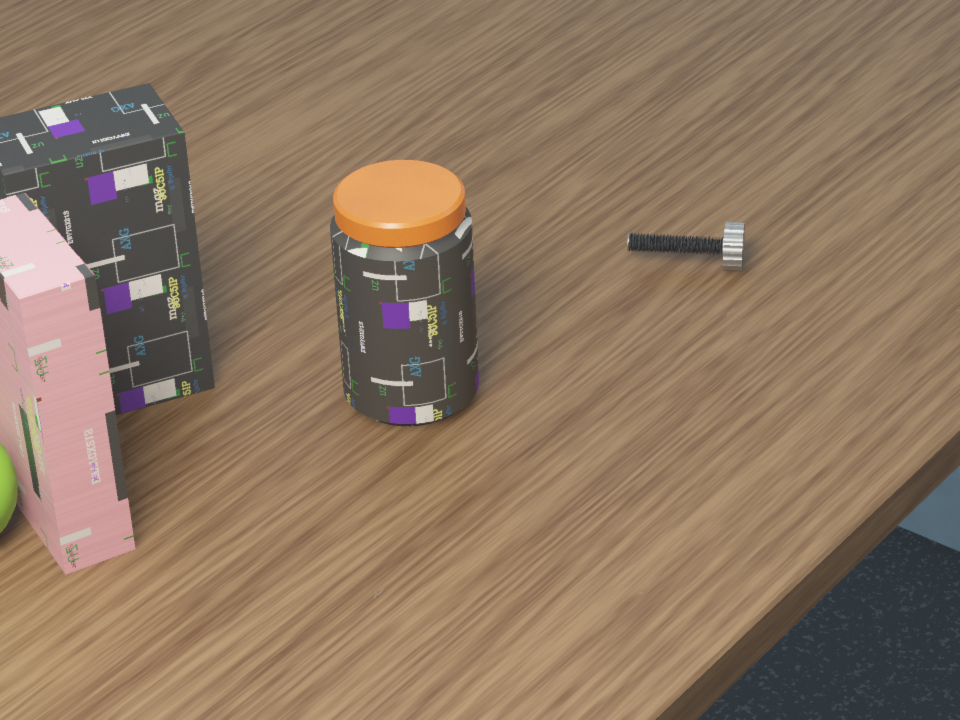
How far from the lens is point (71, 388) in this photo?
1.215 meters

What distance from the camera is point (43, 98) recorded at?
1693mm

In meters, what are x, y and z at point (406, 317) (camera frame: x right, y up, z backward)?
(-0.039, 0.022, -1.318)

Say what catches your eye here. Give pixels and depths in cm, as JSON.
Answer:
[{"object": "jar", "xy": [405, 292], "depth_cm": 130.9}, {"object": "box", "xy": [58, 394], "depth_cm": 121.2}]

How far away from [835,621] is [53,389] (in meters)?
1.576

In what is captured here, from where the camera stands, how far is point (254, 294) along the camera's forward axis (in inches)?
58.32

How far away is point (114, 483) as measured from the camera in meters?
1.256

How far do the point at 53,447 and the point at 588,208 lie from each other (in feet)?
1.464

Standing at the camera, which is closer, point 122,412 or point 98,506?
point 98,506

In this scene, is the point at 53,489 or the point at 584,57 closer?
the point at 53,489

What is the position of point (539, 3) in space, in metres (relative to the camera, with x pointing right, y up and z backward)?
(0.043, 0.255, -1.784)

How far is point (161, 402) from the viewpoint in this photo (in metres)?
1.392

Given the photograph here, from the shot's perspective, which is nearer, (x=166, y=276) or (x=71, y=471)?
(x=71, y=471)

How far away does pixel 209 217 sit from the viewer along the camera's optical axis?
1556mm

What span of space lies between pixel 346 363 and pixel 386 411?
0.034 m

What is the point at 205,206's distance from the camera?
1567mm

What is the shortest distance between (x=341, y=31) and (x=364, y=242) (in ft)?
1.609

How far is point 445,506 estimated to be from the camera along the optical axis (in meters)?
1.306
